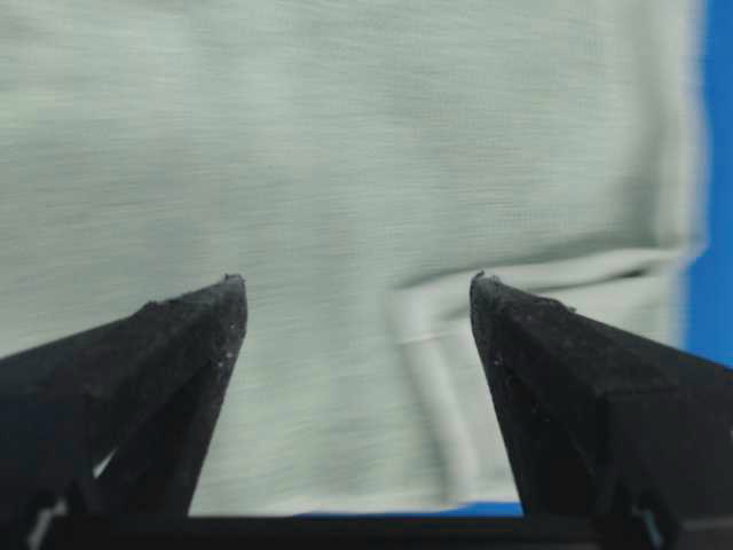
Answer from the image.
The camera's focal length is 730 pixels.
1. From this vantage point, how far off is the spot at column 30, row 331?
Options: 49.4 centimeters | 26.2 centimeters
26.2 centimeters
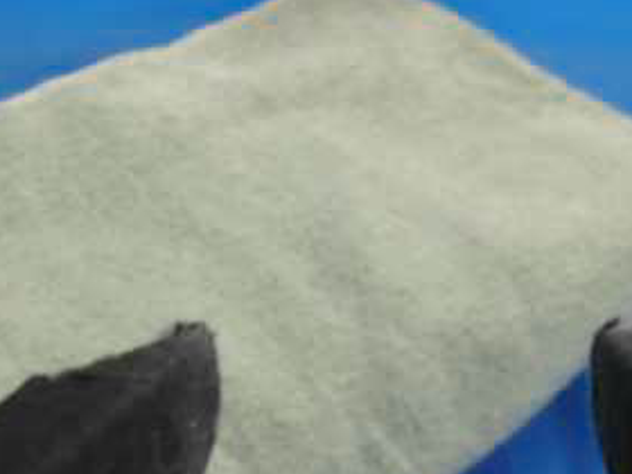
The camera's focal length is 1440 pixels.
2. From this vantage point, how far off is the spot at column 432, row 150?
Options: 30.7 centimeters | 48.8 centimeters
48.8 centimeters
